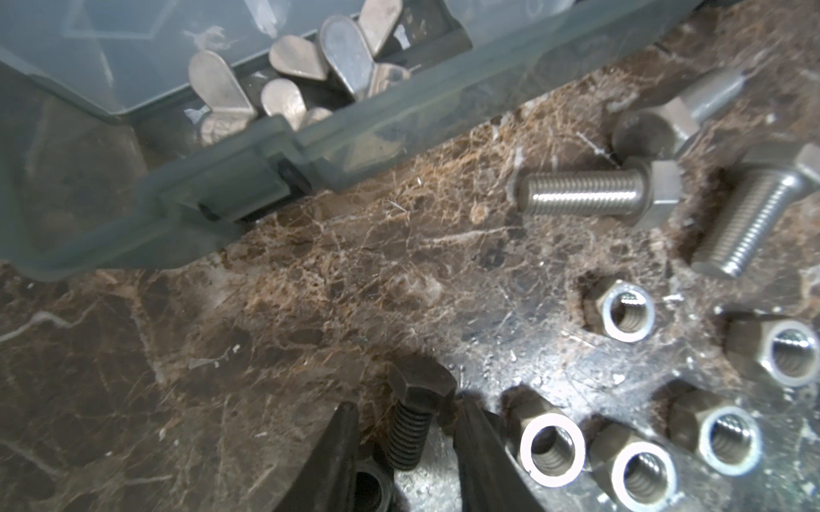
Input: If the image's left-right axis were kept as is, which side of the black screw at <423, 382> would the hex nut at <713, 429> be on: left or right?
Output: right
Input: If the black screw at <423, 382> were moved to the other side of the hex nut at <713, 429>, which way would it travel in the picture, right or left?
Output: right
